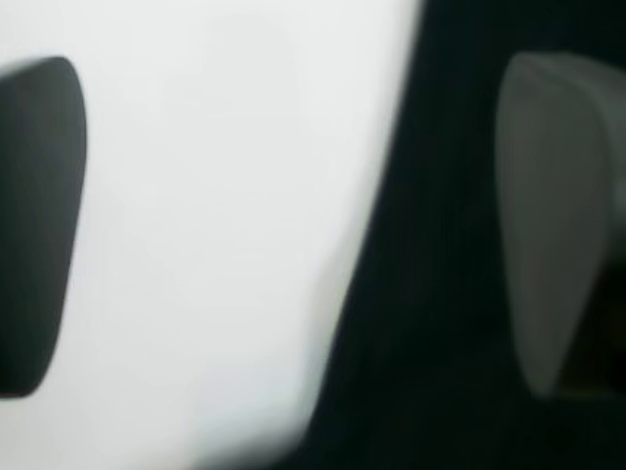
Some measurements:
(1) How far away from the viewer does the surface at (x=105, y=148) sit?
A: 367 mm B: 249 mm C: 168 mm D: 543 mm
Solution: B
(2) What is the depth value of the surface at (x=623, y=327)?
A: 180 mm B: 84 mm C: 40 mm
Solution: B
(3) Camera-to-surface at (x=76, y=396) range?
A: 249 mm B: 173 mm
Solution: A
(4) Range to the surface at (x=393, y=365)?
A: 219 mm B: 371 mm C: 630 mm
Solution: A
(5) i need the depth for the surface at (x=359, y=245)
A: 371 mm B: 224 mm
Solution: B
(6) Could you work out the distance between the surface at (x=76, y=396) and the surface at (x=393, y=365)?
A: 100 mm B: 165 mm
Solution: A
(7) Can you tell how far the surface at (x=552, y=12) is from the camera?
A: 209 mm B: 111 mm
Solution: A
